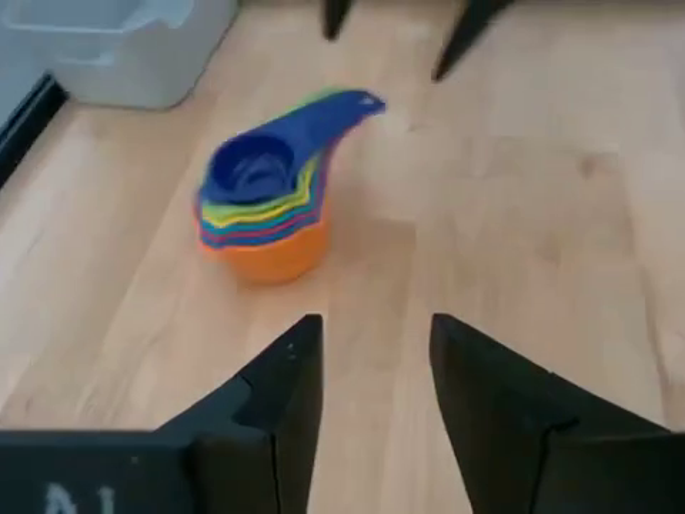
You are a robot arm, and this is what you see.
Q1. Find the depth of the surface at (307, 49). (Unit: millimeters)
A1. Maybe 440 millimeters.

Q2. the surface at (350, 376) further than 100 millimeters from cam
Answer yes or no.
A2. Yes

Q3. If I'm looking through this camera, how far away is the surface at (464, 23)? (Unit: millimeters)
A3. Roughly 220 millimeters from the viewpoint.

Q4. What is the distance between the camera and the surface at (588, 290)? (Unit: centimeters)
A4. I'd estimate 28.4 centimeters.

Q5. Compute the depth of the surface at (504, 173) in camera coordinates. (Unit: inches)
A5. Estimated at 13.3 inches.

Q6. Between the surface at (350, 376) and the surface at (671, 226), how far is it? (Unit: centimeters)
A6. Roughly 23.0 centimeters in a straight line.

